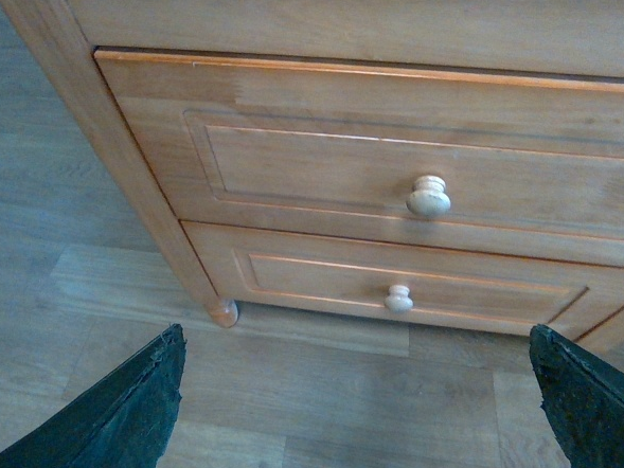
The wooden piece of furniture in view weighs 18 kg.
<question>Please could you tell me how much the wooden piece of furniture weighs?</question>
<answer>It weighs 18 kg.</answer>
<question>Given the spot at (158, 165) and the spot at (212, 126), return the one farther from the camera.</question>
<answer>the spot at (158, 165)</answer>
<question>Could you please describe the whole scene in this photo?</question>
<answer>The photo looks down at a piece of light wooden furniture with two drawer fronts, each with a pale round knob. It stands on a grey-brown floor with a wood-plank look. Two dark, mesh-textured gripper fingers reach in from the lower left and lower right.</answer>
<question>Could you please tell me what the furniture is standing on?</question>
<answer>It is standing on a grey-brown floor with a wood-plank look.</answer>
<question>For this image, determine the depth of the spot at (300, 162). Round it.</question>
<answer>approximately 10 inches</answer>
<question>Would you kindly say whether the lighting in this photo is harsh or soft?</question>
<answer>The lighting is soft and rather dim, with no harsh shadows.</answer>
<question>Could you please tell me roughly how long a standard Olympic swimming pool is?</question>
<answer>A standard Olympic swimming pool is 50 metres long.</answer>
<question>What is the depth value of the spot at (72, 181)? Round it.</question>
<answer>approximately 28 inches</answer>
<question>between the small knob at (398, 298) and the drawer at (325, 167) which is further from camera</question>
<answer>the small knob</answer>
